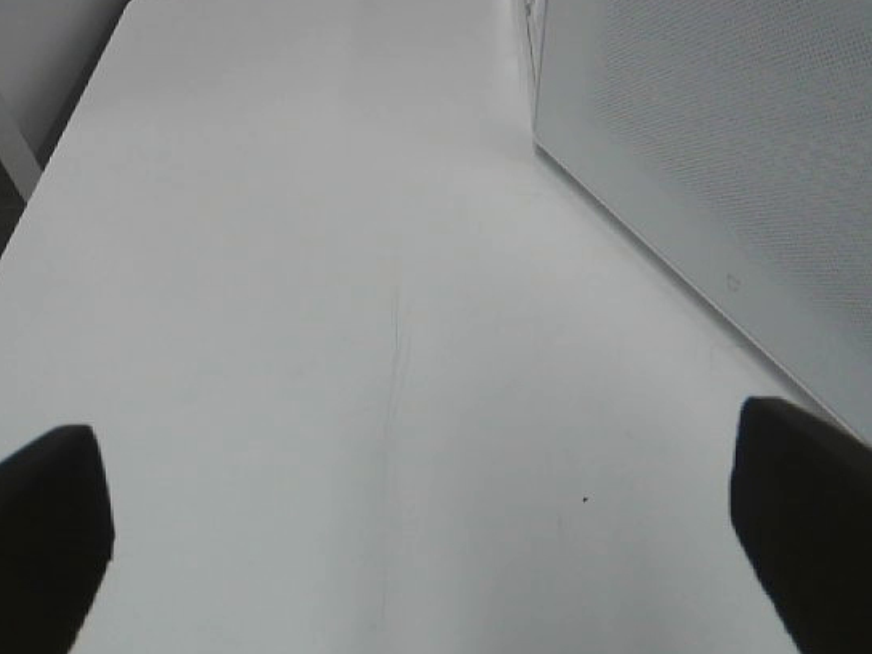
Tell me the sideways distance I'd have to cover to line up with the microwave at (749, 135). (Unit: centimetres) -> 15.3 cm to the right, more or less.
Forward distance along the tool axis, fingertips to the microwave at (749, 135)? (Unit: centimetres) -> Approximately 26.3 cm.
